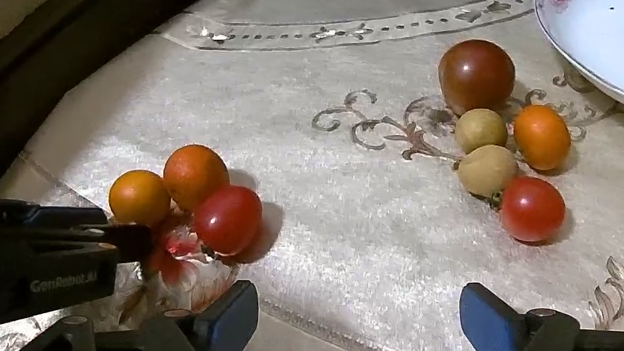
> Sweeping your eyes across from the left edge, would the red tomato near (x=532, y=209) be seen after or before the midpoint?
after
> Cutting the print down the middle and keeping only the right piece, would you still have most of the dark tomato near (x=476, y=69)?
yes
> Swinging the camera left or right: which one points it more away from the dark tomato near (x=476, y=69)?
left
